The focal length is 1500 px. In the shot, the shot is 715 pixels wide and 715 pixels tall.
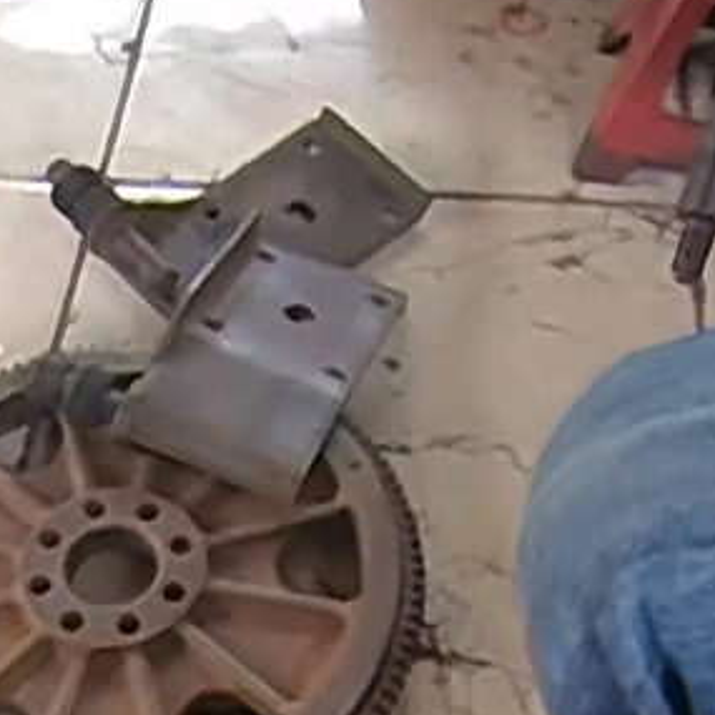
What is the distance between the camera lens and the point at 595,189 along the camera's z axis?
3.380ft

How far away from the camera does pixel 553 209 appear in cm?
102.5

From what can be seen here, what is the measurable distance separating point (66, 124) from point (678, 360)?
0.79 metres

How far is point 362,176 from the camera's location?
1.01 m

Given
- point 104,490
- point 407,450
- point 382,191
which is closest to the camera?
point 104,490

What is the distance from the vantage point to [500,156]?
1051 mm

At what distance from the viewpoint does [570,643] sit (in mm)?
367

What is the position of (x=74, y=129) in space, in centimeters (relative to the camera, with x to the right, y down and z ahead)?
(-19.9, -16.0, 106.1)

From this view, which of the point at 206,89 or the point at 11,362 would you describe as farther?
the point at 206,89

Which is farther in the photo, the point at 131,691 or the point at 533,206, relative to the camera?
the point at 533,206

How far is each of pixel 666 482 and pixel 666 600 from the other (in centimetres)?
2.6

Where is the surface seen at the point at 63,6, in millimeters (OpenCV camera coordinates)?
(-223, -266, 1156)

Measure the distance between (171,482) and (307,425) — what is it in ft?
0.27

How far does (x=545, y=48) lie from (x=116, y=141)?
31.9cm

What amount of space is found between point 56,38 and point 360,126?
254mm

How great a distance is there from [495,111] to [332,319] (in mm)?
254

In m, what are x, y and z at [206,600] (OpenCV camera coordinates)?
(-0.078, 0.127, 0.774)

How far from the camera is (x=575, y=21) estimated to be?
44.82 inches

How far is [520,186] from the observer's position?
1037 millimetres

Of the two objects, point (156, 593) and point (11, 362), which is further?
point (11, 362)

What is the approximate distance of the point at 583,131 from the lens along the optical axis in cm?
106.6

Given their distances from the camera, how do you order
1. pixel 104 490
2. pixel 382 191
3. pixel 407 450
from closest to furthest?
pixel 104 490, pixel 407 450, pixel 382 191

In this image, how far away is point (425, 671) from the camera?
31.27 inches
